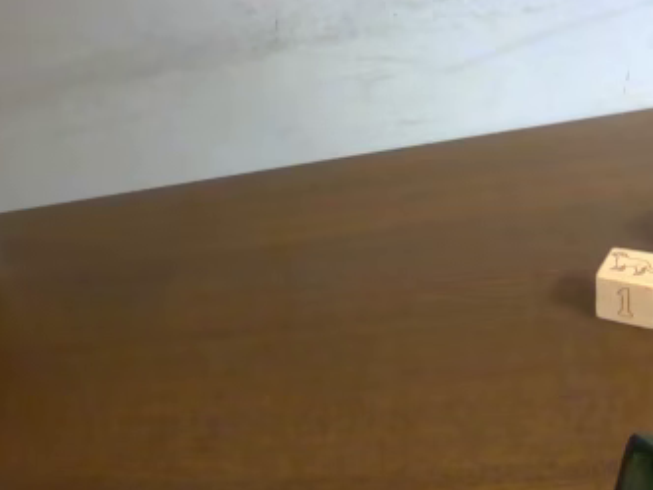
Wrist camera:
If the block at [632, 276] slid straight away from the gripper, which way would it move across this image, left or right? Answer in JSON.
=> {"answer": "right"}
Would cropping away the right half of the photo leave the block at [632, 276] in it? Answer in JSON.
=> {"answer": "no"}
